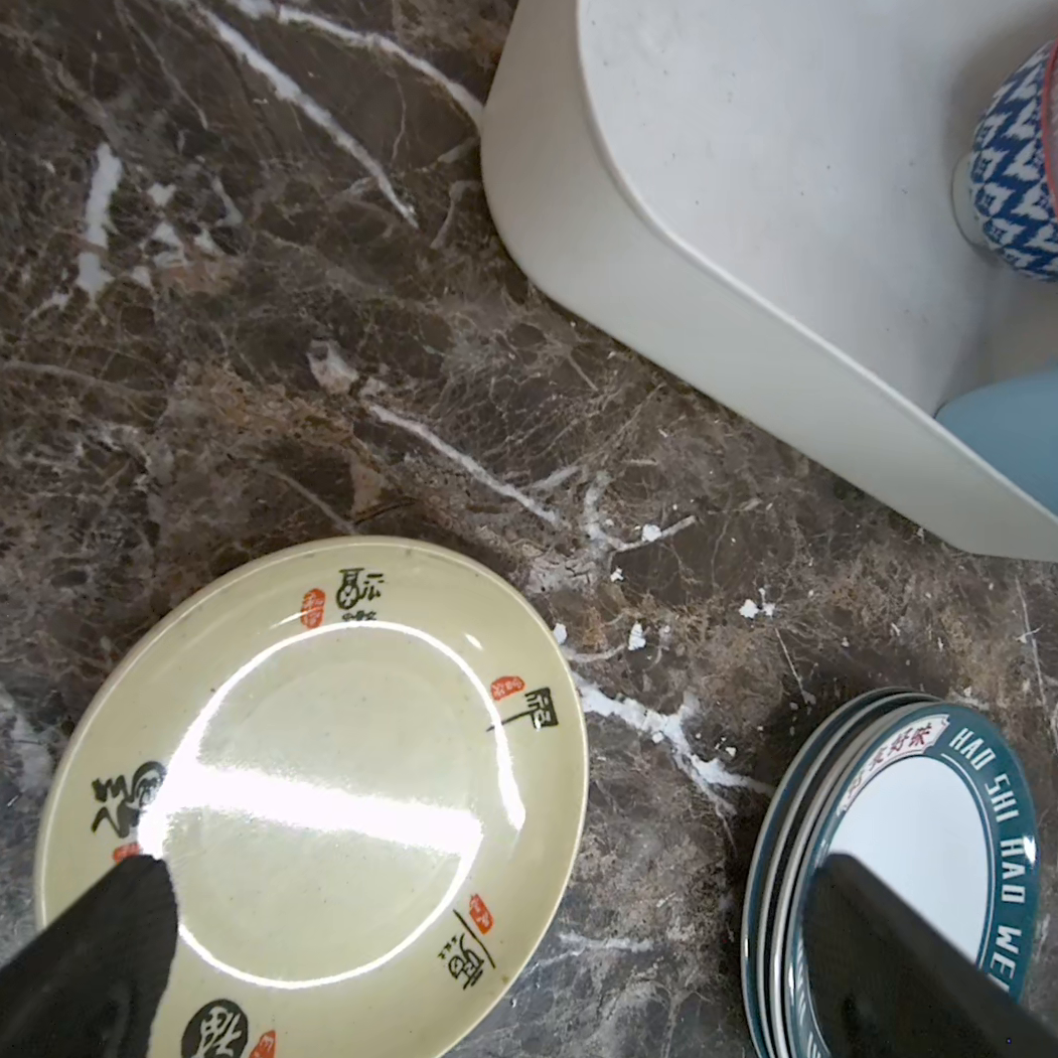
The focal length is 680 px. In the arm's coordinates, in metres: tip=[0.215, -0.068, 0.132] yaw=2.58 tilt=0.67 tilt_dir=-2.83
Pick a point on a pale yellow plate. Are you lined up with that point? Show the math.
Pale yellow plate: at (328, 742)
Going straight down, the gripper lands at: (297, 715)
Error right in the picture ≈ 0.009 m
Error up in the picture ≈ -0.009 m
Picture right, in the arm's axes = (cos(yaw), sin(yaw)) = (cos(2.58), sin(2.58)) = (-0.846, 0.533)
Picture up, in the arm's axes = (-sin(yaw), cos(yaw)) = (-0.533, -0.846)
Move = error right × picture right + error up × picture up = 0.009 × (-0.846, 0.533) + (-0.009) × (-0.533, -0.846) = (-0.003, 0.012) m
Target = tip + move = (0.215, -0.068) + (-0.003, 0.012) = (0.212, -0.056) m
Distance to move = √((-0.003)² + 0.012²) = 0.012 m
Lined up (within 0.02 m)? 0.012 < 0.02, so yes
